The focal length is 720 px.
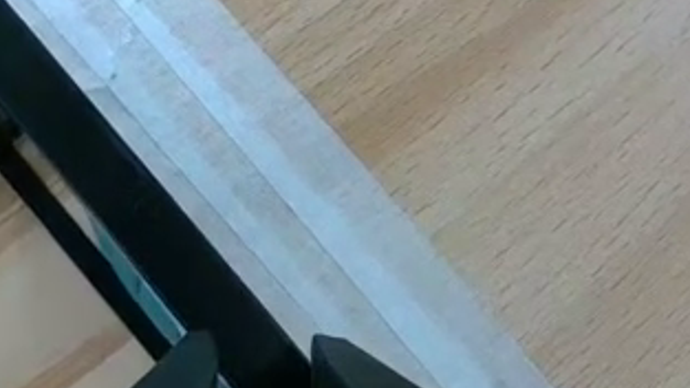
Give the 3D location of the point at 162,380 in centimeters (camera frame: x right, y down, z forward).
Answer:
(-2.2, 2.2, 8.2)

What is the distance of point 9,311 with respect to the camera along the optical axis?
9.71 inches

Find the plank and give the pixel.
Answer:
(558,109)

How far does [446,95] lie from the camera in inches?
8.05

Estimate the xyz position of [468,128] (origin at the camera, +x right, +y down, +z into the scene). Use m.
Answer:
(0.032, -0.017, 0.203)

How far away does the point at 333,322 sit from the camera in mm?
149

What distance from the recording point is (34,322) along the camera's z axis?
9.76 inches

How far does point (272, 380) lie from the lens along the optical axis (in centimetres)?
10.6

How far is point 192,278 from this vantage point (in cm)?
10.8

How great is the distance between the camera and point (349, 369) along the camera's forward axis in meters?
0.091

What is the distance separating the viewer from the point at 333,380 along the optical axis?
87 millimetres
